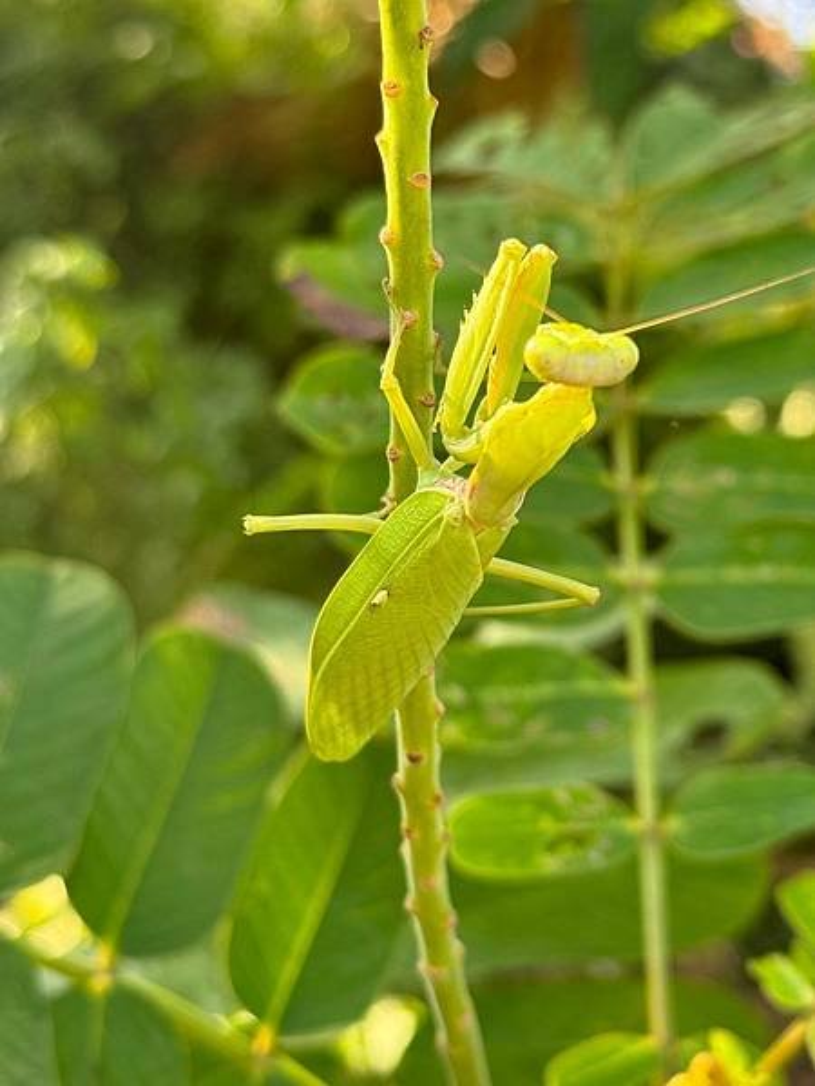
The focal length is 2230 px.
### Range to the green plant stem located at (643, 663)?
421 mm

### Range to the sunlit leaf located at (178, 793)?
381 mm

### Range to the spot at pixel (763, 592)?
424 mm

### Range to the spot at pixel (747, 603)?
425 mm

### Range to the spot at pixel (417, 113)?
261 mm

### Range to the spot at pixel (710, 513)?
433 mm

